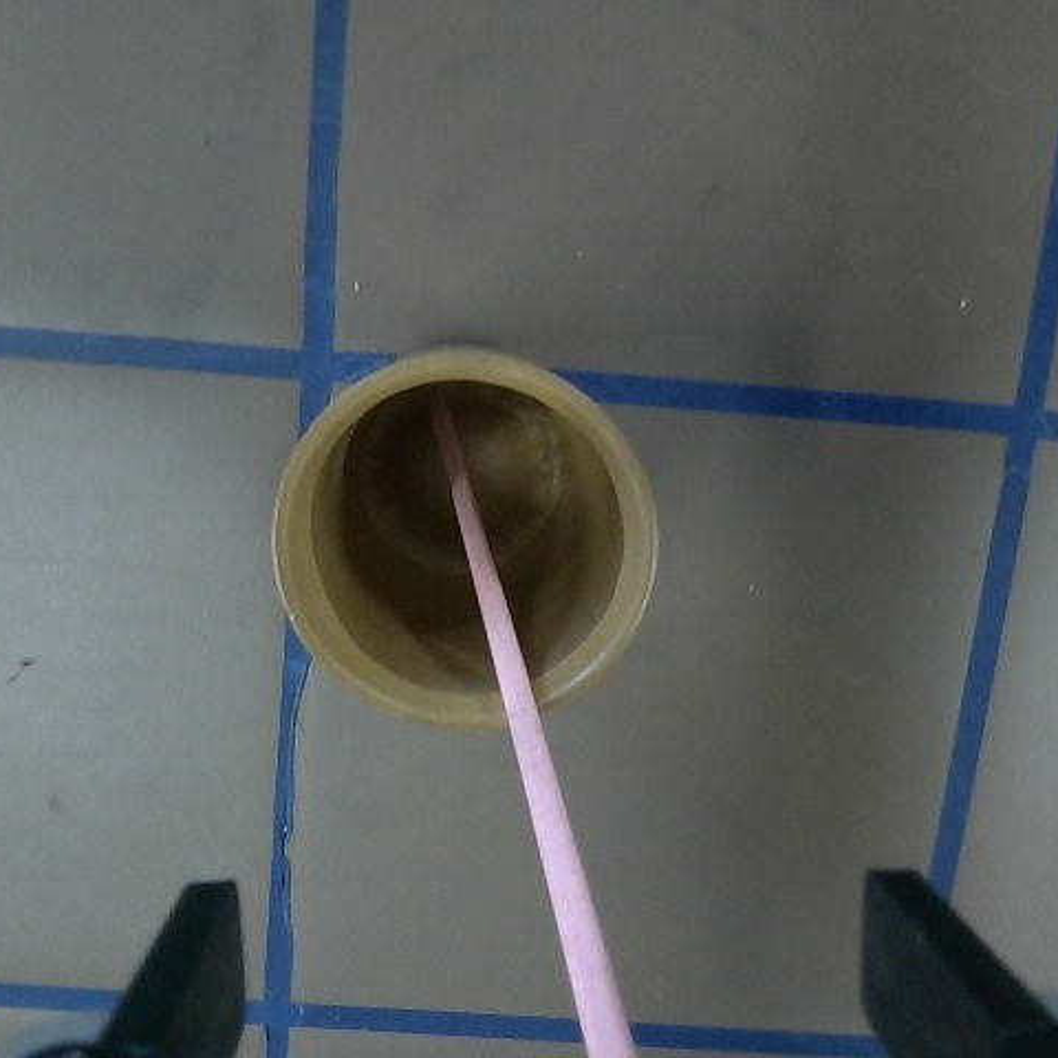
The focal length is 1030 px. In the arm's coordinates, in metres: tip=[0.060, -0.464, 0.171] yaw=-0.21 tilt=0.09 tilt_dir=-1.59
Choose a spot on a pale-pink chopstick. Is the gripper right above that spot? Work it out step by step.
Pale-pink chopstick: pixel (580, 931)
Spot straight below the gripper: (522, 756)
Error right in the picture ≈ 0.008 m
Error up in the picture ≈ -0.018 m
Picture right, in the arm's axes = (cos(yaw), sin(yaw)) = (cos(-0.21), sin(-0.21)) = (0.978, -0.208)
Picture up, in the arm's axes = (-sin(yaw), cos(yaw)) = (0.208, 0.978)
Move = error right × picture right + error up × picture up = 0.008 × (0.978, -0.208) + (-0.018) × (0.208, 0.978) = (0.004, -0.019) m
Goal = tip + move = (0.060, -0.464) + (0.004, -0.019) = (0.064, -0.483) m
Length of the move = √(0.004² + (-0.019)²) = 0.019 m
Lined up (within 0.02 m)? 0.019 < 0.02, so yes
